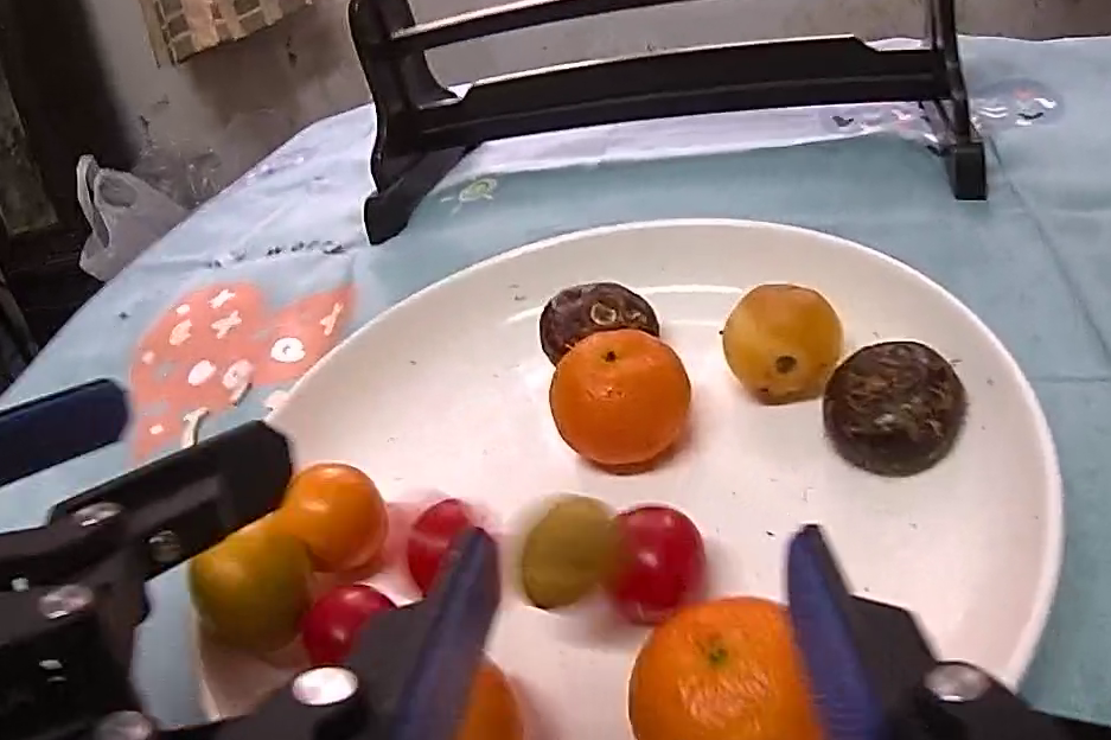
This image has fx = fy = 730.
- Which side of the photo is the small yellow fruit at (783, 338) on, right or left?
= right
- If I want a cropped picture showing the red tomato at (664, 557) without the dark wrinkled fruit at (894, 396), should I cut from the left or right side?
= right
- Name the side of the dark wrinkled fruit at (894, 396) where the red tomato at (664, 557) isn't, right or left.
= right
